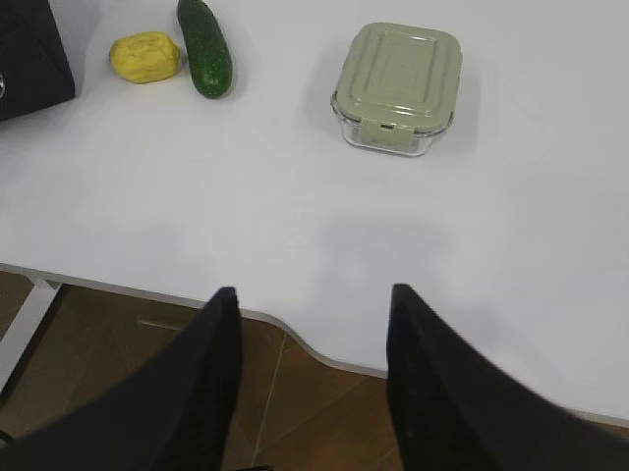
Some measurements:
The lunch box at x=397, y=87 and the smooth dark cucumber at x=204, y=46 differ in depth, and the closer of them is the lunch box.
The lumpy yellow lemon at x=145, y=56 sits 0.483 metres from the camera.
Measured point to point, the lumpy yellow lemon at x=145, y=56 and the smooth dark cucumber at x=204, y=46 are 0.059 metres apart.
